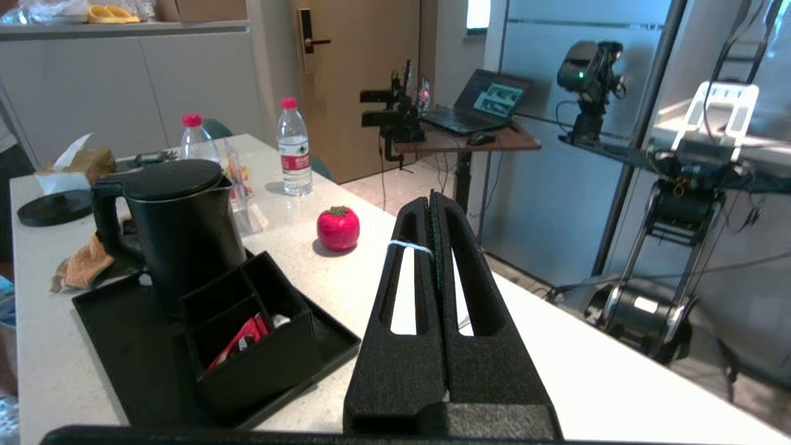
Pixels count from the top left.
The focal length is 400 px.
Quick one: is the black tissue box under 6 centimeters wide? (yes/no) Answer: No.
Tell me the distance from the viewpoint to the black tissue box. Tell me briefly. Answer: Close to 41.6 centimeters.
